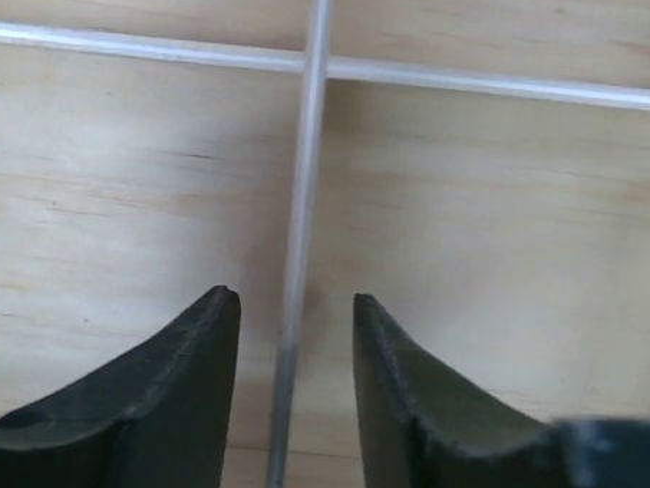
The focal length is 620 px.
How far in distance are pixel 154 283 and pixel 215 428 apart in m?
0.06

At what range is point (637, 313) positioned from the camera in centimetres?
16.5

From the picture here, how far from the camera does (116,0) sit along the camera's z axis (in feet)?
0.47

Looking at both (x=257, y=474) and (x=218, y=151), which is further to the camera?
(x=257, y=474)

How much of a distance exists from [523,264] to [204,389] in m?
0.09

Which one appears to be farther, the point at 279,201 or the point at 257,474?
the point at 257,474

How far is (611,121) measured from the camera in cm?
15.1

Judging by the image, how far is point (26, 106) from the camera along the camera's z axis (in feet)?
0.49

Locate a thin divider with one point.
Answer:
[306, 167]

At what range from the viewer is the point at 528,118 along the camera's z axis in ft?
0.49

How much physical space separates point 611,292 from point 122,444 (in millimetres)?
137

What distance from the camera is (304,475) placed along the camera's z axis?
7.08 inches

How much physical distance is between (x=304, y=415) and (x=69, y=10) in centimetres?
12.0

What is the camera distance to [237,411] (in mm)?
174

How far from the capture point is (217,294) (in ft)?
0.45

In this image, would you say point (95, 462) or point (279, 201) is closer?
point (95, 462)

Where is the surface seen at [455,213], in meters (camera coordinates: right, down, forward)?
(0.033, -0.008, 0.156)

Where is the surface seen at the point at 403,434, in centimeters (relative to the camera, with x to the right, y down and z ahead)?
(0.8, 2.0, 6.7)
